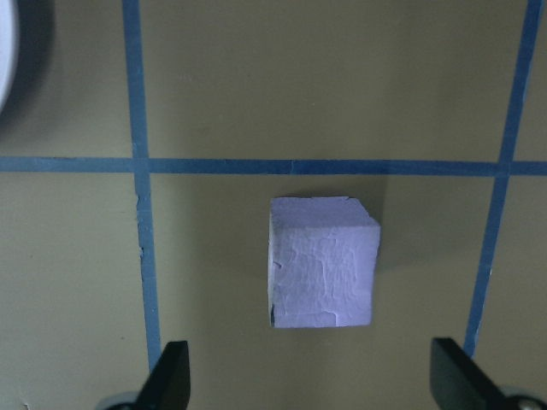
The picture puts the purple block at 323,262 at a depth of twenty-two centimetres.
The picture puts the spot at pixel 406,61 at a depth of twenty-four centimetres.
The picture puts the spot at pixel 298,278 at a depth of twenty-two centimetres.
The picture puts the spot at pixel 290,283 at a depth of twenty-two centimetres.
The picture puts the spot at pixel 221,389 at a depth of thirty-one centimetres.
